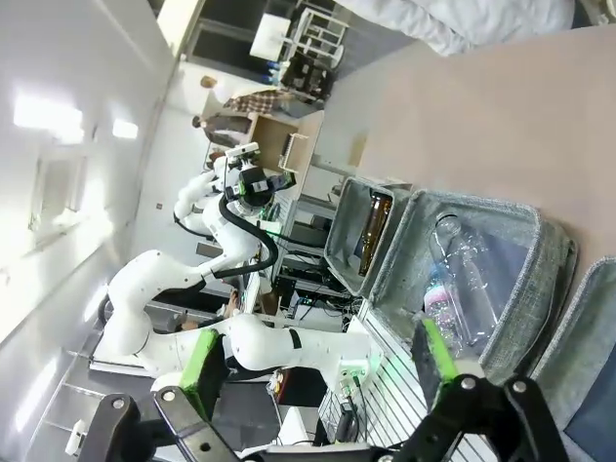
Prompt: What depth would a depth sensor at the camera report for the spot at pixel column 477, row 33? (Unit: millimeters)
Response: The camera is separated from the spot at pixel column 477, row 33 by 718 millimetres.

Prompt: Say the depth of the spot at pixel column 515, row 223. (Unit: millimeters)
Response: The estimated depth of the spot at pixel column 515, row 223 from the camera is 419 millimetres.

Prompt: Compute the depth of the spot at pixel column 366, row 311 in camera coordinates. (Unit: millimeters)
Response: Relative to the camera, the spot at pixel column 366, row 311 sits at a depth of 1064 millimetres.

Prompt: The spot at pixel column 292, row 148 — depth? (Unit: millimeters)
Response: The depth of the spot at pixel column 292, row 148 is 2398 millimetres.

Prompt: Next: the spot at pixel column 350, row 116 or the spot at pixel column 238, row 236, which is closer to the camera?
Response: Of the two, the spot at pixel column 350, row 116 and the spot at pixel column 238, row 236, the one nearest the camera is the spot at pixel column 238, row 236.

